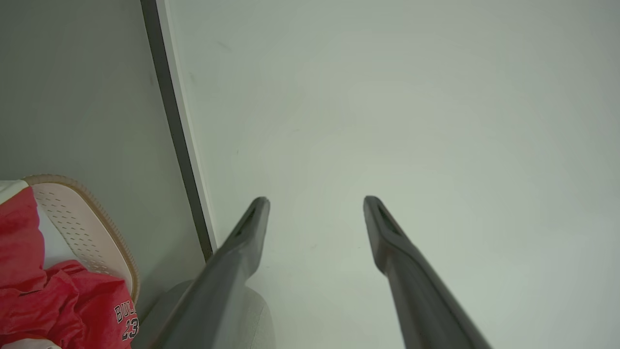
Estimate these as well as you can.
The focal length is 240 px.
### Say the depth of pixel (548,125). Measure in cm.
56.4 cm

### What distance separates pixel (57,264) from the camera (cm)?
34.0 cm

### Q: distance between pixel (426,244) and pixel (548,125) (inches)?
18.3 in

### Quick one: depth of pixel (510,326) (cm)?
94.3 cm

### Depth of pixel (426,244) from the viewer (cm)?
78.4 cm

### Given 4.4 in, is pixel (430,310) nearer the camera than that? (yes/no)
Yes

